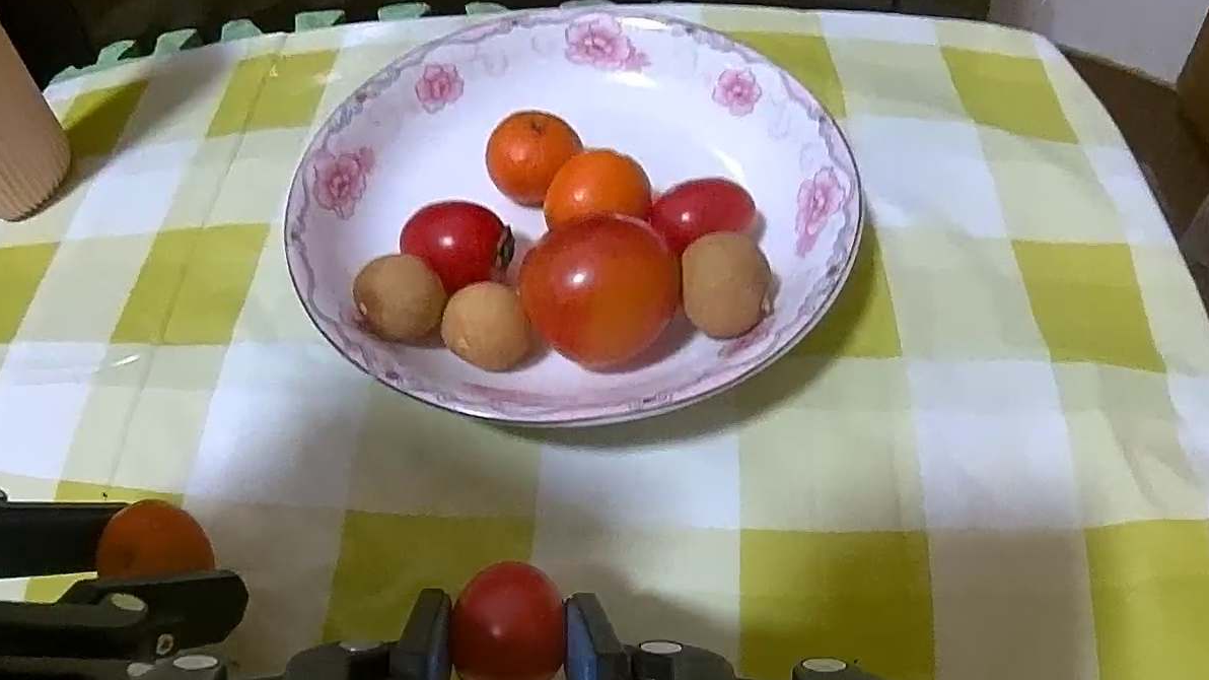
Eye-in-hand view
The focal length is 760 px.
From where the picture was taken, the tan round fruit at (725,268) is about 0.192 m away.
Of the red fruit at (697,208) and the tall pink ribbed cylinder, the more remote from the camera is the tall pink ribbed cylinder.
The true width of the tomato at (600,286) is 0.041 m.
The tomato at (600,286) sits 0.189 m from the camera.
